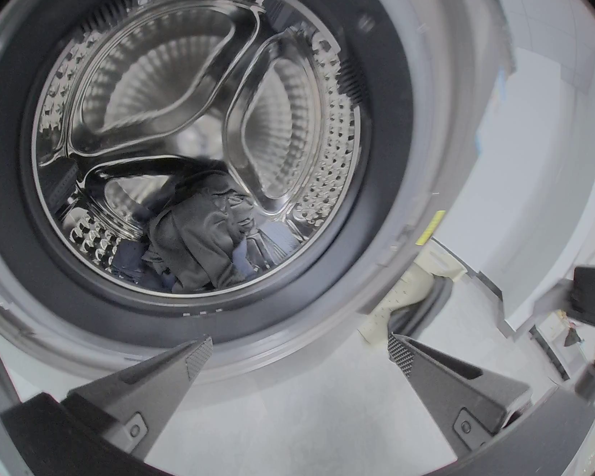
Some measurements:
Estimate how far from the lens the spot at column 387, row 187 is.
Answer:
0.161 m.
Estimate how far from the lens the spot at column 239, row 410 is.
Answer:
0.315 m.
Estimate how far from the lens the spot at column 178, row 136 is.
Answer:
0.261 m.
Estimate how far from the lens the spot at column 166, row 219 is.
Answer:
0.228 m.
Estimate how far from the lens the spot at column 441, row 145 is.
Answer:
0.136 m.
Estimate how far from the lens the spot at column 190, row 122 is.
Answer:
0.254 m.
